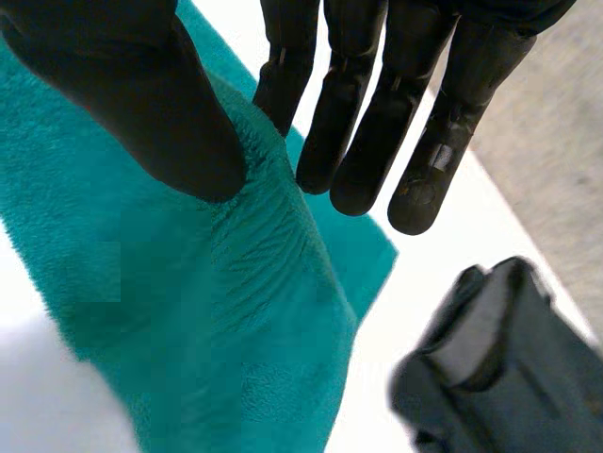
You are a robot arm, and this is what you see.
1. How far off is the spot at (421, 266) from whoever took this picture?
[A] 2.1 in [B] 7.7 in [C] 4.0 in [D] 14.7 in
[D]
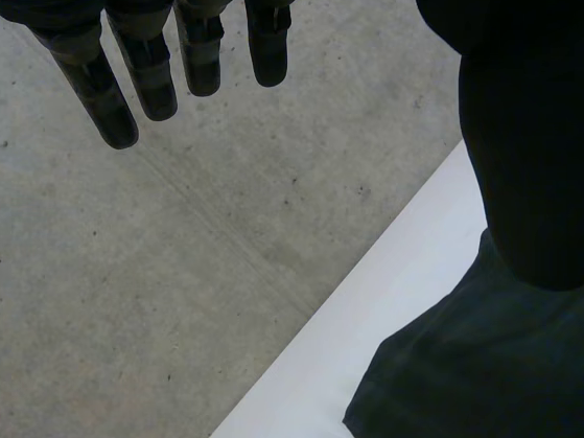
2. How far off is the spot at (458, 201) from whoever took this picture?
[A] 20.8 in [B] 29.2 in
[A]
